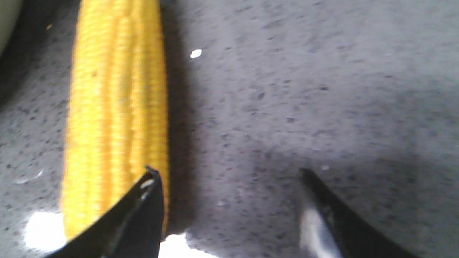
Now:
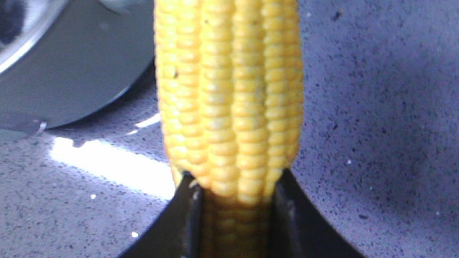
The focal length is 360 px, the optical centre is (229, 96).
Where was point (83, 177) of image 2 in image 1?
out of view
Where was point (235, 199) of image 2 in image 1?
moved
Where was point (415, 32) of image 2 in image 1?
out of view
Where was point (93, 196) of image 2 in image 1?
out of view
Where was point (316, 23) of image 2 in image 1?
out of view
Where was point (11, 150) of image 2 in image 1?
out of view
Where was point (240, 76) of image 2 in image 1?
moved
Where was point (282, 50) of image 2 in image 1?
moved
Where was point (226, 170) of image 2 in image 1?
moved
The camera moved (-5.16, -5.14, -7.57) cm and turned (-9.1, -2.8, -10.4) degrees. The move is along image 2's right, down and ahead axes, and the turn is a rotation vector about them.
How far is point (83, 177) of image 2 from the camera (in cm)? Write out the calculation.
Same point in image 1: out of view, so can't triangulate
Depth ≈ 29.8 cm
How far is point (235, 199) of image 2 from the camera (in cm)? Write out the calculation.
Same point in image 1: it moved, so can't triangulate
Depth ≈ 9.4 cm
